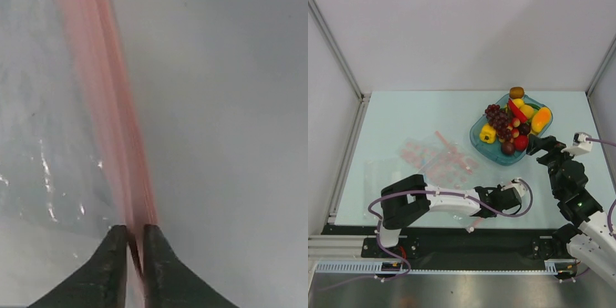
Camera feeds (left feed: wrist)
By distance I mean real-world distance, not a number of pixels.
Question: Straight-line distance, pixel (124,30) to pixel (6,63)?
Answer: about 45mm

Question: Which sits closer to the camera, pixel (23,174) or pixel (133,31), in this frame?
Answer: pixel (133,31)

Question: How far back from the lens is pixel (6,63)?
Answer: about 153mm

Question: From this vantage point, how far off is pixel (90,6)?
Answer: about 141mm

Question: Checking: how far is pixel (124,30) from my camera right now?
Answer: about 141mm

